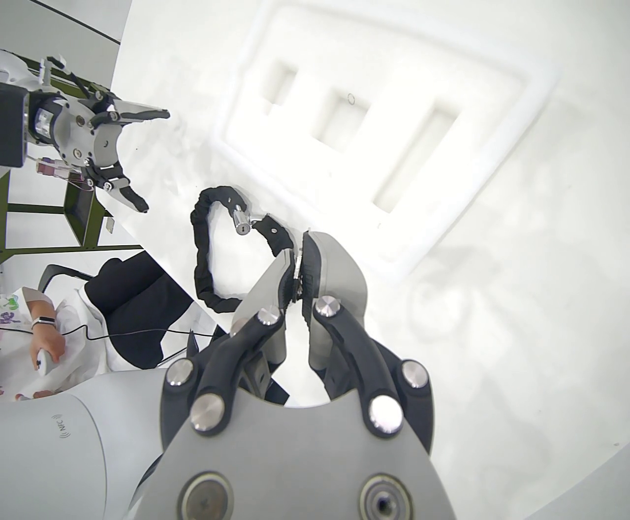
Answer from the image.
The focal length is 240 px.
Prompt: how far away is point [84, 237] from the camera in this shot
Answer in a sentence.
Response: That's 101.8cm.

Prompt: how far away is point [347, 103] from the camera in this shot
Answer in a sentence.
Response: That's 23.6cm.

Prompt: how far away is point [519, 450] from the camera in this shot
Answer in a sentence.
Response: That's 20.5cm.

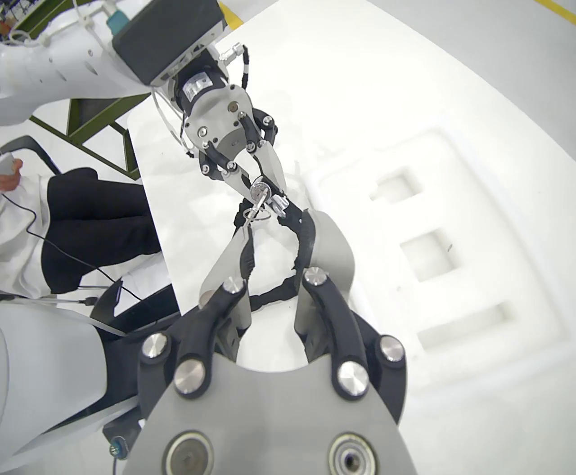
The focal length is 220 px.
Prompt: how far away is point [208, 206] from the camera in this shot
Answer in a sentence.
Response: That's 39.9cm.

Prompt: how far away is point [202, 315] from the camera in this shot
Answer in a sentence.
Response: That's 7.7cm.

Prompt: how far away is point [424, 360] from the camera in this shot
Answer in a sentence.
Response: That's 22.1cm.

